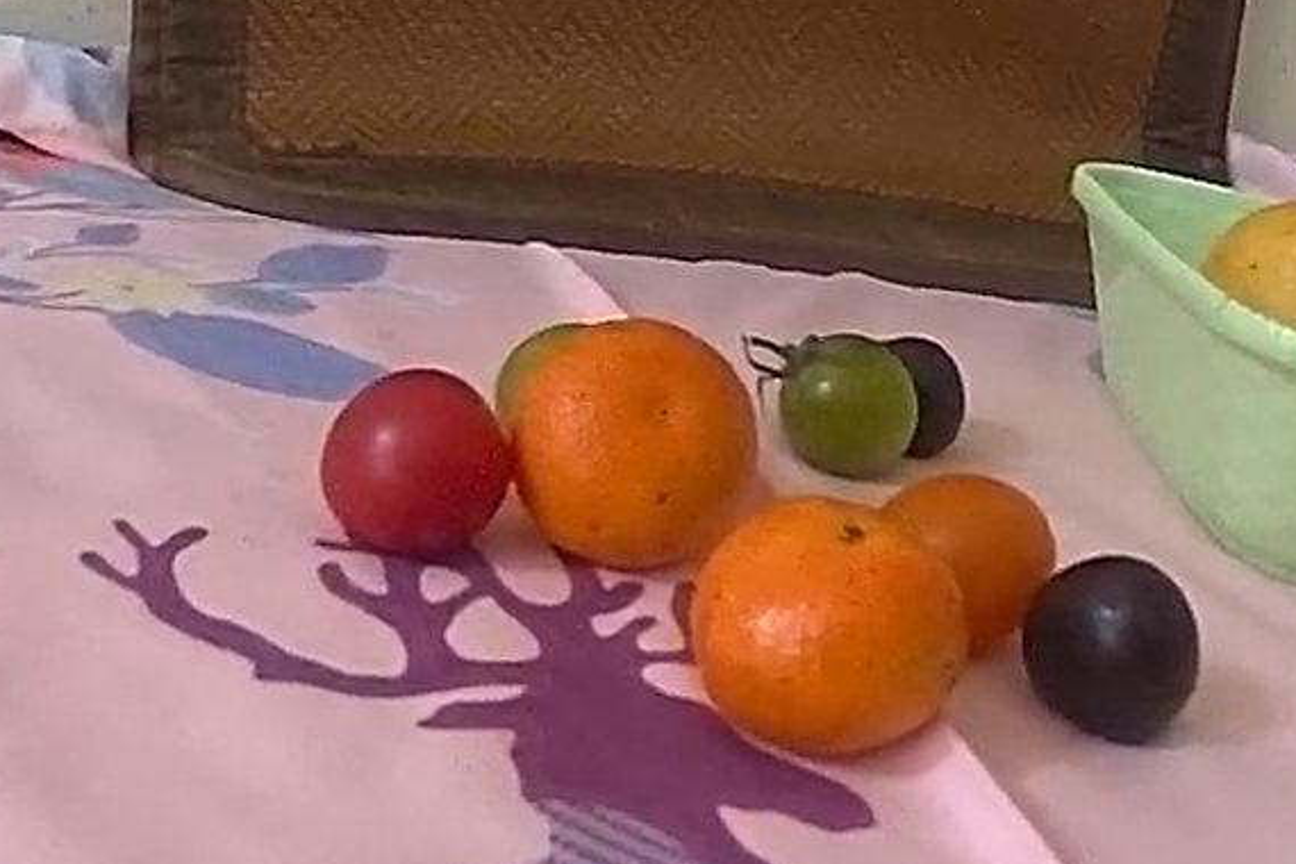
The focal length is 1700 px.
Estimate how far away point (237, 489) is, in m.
0.28
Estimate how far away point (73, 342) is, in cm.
32.0
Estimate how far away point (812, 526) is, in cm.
24.0
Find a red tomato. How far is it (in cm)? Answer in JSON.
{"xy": [412, 467], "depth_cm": 26.3}
